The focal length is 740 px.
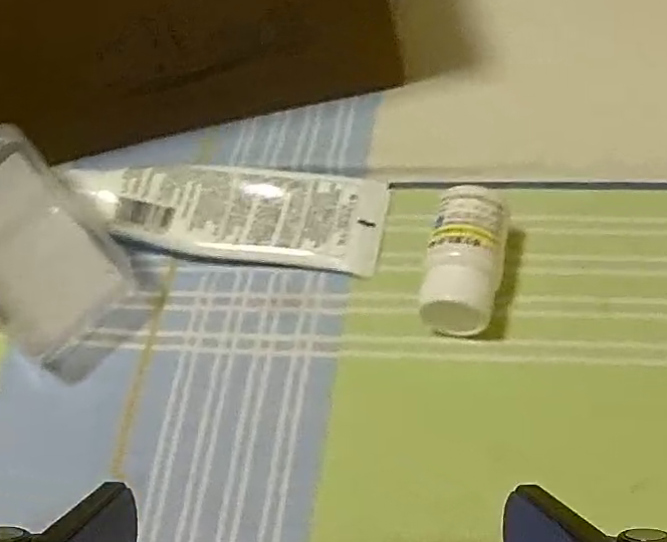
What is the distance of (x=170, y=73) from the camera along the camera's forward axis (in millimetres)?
304

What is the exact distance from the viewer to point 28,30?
0.274m

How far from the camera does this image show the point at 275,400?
0.259 m

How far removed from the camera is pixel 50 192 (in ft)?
0.963

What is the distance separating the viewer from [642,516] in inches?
8.22

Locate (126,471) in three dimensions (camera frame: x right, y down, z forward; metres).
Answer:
(-0.075, 0.072, 0.257)

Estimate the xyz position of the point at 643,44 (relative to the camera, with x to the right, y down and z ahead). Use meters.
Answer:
(0.139, -0.103, 0.308)

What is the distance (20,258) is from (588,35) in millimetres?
267

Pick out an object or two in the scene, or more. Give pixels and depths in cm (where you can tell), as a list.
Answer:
- white printed sachet (260,216): 29.8 cm
- brown open box (80,45): 28.5 cm
- small white bottle (467,260): 24.5 cm
- clear plastic case (29,249)

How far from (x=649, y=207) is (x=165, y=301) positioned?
0.628 ft

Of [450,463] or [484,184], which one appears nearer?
[450,463]

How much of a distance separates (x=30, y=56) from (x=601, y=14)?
254mm

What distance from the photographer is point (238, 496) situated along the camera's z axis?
0.796 feet

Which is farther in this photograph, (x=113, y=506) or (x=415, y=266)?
(x=415, y=266)

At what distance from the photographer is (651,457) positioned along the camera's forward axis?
218mm

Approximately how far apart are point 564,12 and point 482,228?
0.145 meters

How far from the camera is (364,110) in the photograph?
12.63 inches

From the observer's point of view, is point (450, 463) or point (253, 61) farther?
point (253, 61)
